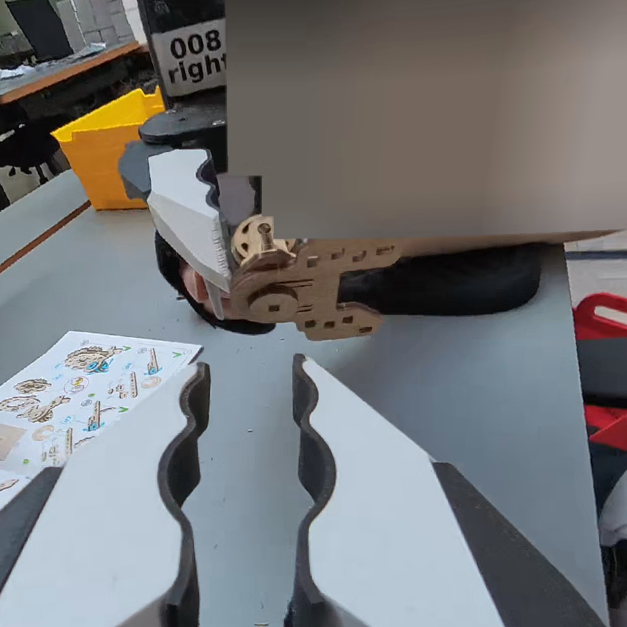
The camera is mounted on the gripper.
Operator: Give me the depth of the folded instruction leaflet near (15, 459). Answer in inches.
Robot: 12 in
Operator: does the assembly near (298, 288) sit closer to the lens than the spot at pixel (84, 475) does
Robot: no
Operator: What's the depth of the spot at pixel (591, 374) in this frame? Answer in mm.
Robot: 493 mm
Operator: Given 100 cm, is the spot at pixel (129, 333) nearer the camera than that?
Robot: yes
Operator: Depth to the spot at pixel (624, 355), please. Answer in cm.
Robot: 51 cm
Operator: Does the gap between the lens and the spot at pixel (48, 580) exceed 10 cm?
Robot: no
